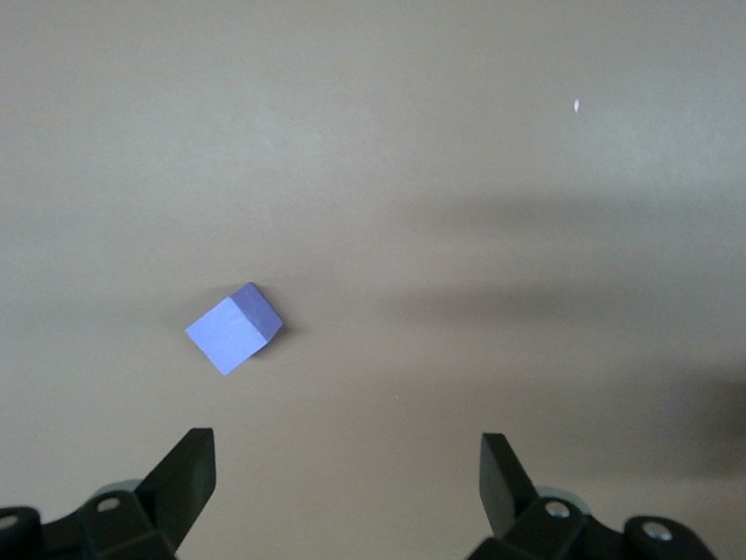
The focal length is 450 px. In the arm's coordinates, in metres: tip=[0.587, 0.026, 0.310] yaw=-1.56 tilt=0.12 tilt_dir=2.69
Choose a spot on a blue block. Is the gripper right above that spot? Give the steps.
Blue block: at (241, 323)
Going straight down, the gripper lands at: (382, 285)
Error right in the picture ≈ -0.133 m
Error up in the picture ≈ -0.025 m
Picture right, in the arm's axes = (cos(yaw), sin(yaw)) = (cos(-1.56), sin(-1.56)) = (0.011, -1.000)
Picture up, in the arm's axes = (-sin(yaw), cos(yaw)) = (1.000, 0.011)
Move = error right × picture right + error up × picture up = -0.133 × (0.011, -1.000) + (-0.025) × (1.000, 0.011) = (-0.026, 0.133) m
New position = tip + move = (0.587, 0.026) + (-0.026, 0.133) = (0.561, 0.159) m
Distance to move = √((-0.026)² + 0.133²) = 0.136 m
Lined up (within 0.02 m)? 0.136 ≥ 0.02, so no
